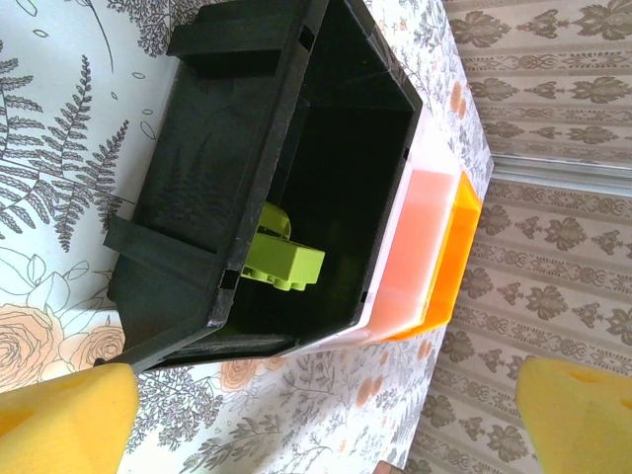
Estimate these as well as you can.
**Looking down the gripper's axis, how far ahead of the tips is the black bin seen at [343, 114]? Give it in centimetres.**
19.3 centimetres from the fingertips.

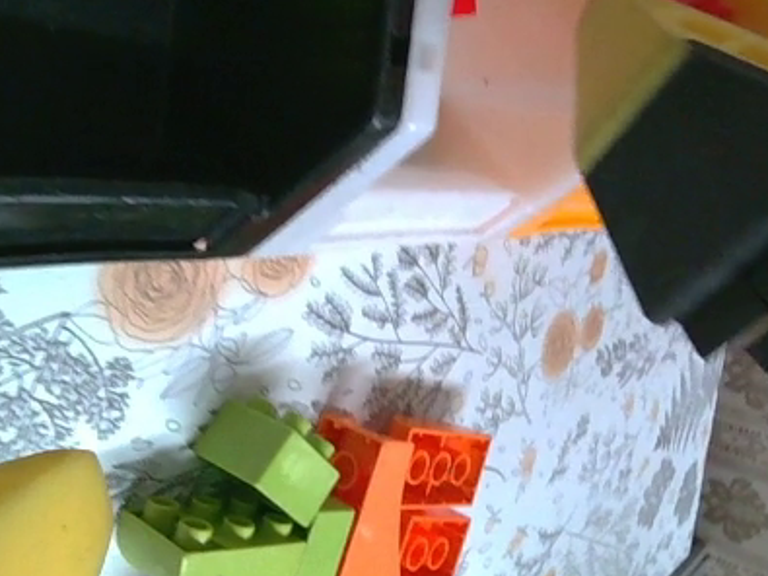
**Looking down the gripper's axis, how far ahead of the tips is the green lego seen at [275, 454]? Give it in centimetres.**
9.8 centimetres from the fingertips.

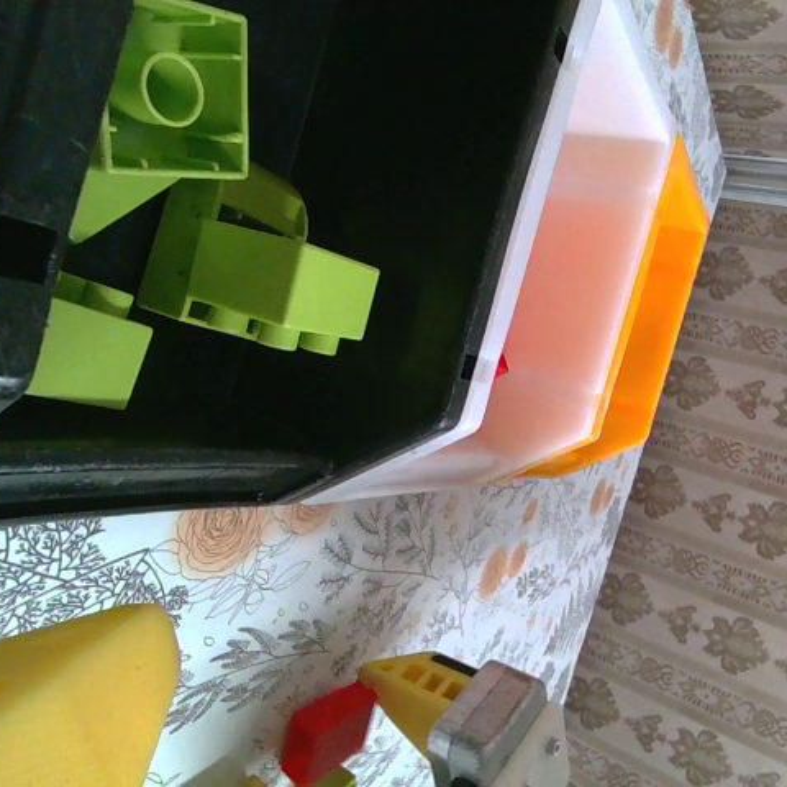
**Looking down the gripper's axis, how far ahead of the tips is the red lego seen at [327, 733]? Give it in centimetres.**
11.5 centimetres from the fingertips.

